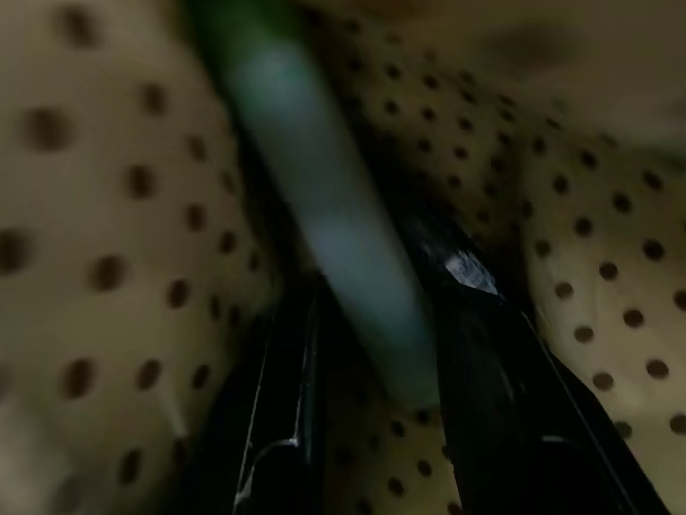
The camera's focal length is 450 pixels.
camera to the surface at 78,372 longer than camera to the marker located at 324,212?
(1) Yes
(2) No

(2)

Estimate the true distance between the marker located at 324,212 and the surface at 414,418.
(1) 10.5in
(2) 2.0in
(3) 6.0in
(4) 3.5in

(2)

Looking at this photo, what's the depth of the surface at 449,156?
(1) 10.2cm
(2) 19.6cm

(1)

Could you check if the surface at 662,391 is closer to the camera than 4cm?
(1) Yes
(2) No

(2)

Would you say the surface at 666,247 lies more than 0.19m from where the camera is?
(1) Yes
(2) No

(2)

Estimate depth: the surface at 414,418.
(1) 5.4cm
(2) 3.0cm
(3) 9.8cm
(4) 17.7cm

(3)

